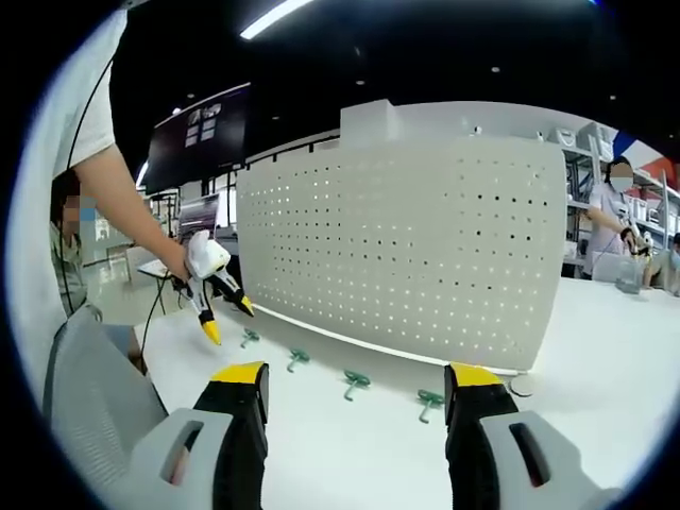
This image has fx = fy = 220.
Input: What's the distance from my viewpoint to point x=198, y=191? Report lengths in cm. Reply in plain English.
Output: It's about 329.8 cm away.
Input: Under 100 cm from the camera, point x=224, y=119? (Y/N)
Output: Y
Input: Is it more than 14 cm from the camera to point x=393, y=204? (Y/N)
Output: Y
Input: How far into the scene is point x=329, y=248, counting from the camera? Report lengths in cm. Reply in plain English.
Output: About 41.4 cm from the camera.
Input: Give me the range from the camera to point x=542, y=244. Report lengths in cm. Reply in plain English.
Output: Depth: 23.3 cm.
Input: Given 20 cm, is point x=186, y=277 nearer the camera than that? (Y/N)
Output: N
